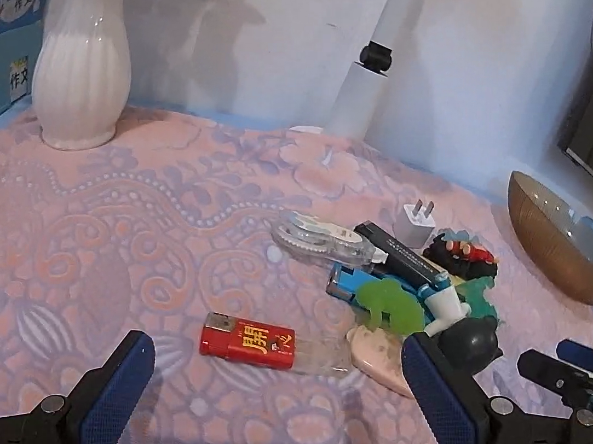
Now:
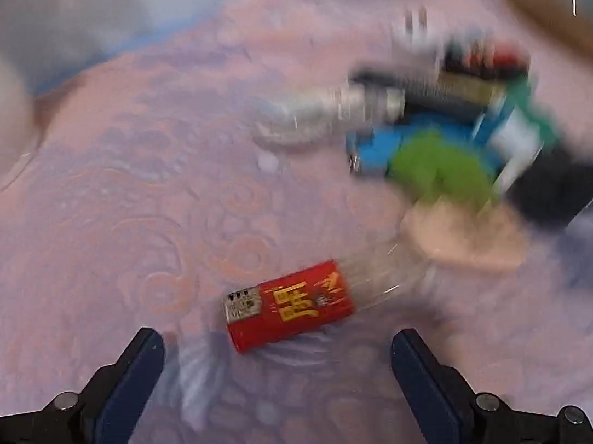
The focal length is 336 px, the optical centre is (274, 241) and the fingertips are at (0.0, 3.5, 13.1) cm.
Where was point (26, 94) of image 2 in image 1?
[126, 95]
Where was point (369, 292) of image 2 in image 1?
[307, 362]
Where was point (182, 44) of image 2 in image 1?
[251, 139]
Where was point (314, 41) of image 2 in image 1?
[346, 190]
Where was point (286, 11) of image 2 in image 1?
[337, 159]
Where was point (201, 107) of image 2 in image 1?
[244, 193]
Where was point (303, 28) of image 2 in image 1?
[343, 177]
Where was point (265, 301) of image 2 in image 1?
[237, 327]
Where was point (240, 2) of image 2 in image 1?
[308, 133]
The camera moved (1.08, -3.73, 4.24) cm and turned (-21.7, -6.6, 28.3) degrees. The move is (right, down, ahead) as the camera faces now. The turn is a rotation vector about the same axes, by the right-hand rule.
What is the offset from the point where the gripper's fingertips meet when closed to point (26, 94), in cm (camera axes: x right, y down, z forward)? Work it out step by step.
Match in image 1: (126, 95)
Lens distortion: too large to triangulate
Estimated depth ≈ 18.8 cm
Right of the camera ≈ -19.1 cm
Down from the camera ≈ -11.3 cm
From the fingertips = (right, down, depth) - fingertips = (-19.1, -11.3, 18.8) - (0.0, 3.5, 13.1) = (-19.1, -14.8, 5.7) cm
Between the fingers? no
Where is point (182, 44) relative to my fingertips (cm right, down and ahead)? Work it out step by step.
Match in image 1: (251, 139)
Lens distortion: too large to triangulate
Estimated depth ≈ 22.3 cm
Right of the camera ≈ -7.2 cm
Down from the camera ≈ -15.5 cm
From the fingertips = (right, down, depth) - fingertips = (-7.2, -15.5, 22.3) - (0.0, 3.5, 13.1) = (-7.2, -19.0, 9.2) cm
Between the fingers? no
